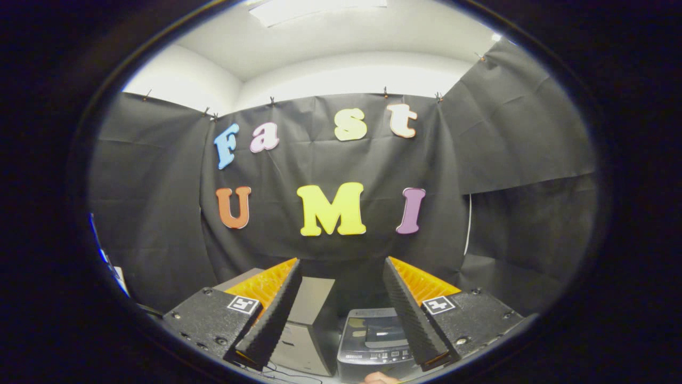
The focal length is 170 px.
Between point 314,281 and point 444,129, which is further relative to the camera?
point 444,129

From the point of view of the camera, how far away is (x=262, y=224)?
37.59 inches

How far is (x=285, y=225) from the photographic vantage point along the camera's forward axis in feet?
3.08

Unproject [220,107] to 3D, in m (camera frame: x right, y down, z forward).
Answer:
(-1.423, -1.134, 1.286)

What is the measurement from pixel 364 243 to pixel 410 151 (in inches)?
24.76

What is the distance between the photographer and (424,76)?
37.65 inches

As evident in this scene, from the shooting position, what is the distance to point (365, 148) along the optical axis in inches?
35.42

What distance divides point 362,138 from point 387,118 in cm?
21.9

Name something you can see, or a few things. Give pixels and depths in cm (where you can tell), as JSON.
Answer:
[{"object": "small grey washing machine", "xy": [373, 341]}, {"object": "black cloth wall", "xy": [341, 159], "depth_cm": 90.6}, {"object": "plain grey box", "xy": [309, 330]}]

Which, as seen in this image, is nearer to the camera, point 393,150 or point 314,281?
point 314,281

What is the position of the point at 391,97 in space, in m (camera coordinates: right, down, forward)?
(0.294, -0.720, 0.912)

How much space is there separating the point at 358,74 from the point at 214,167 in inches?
55.65

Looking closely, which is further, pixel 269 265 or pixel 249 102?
pixel 249 102

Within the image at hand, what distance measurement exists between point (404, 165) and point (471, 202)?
47.3 cm

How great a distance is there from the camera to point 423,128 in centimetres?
87.4

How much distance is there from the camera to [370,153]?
35.27 inches

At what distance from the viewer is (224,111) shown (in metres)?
1.34

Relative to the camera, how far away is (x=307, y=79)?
47.87 inches
